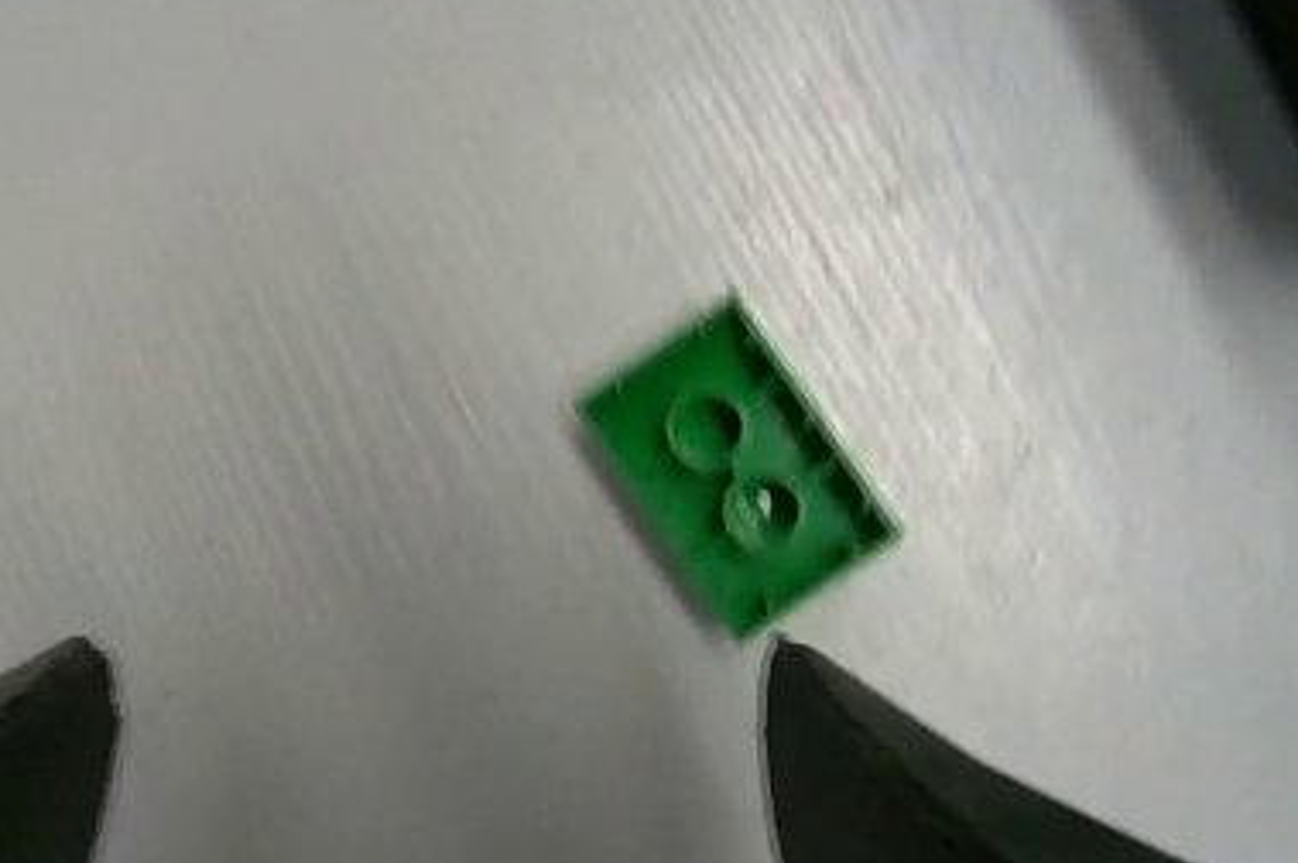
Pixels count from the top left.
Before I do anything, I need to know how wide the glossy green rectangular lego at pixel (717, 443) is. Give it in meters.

0.032m or so.

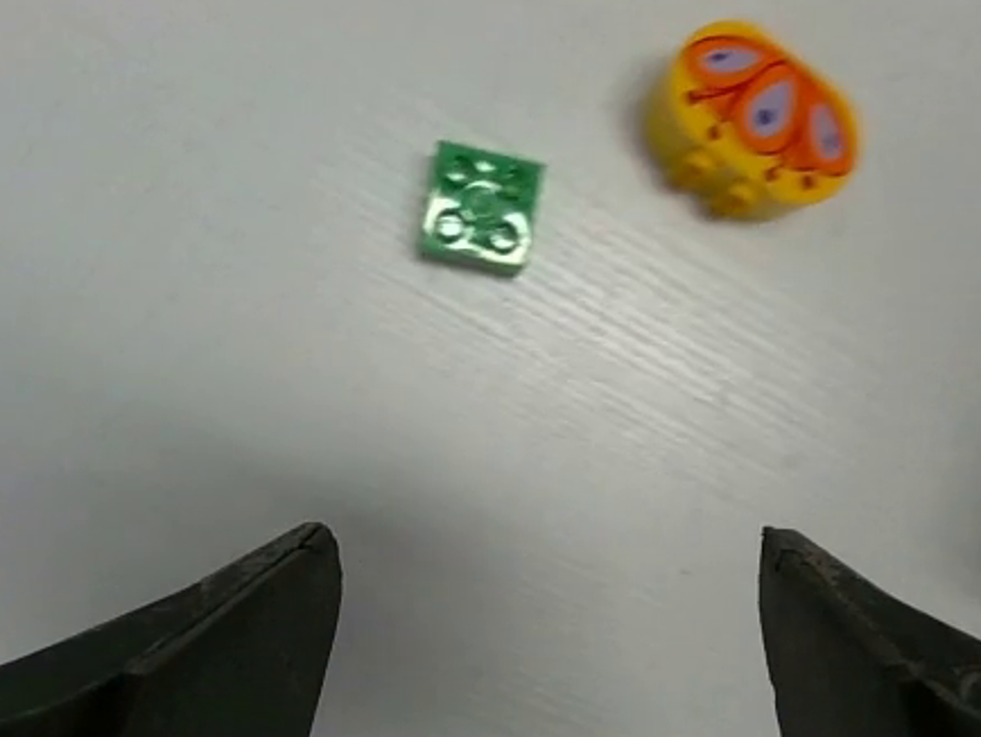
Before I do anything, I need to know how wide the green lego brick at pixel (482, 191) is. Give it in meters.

0.031m or so.

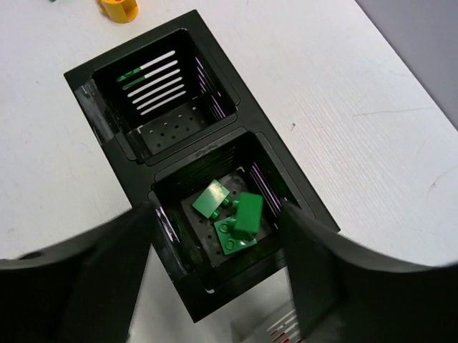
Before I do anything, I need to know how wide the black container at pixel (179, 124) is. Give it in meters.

0.104m or so.

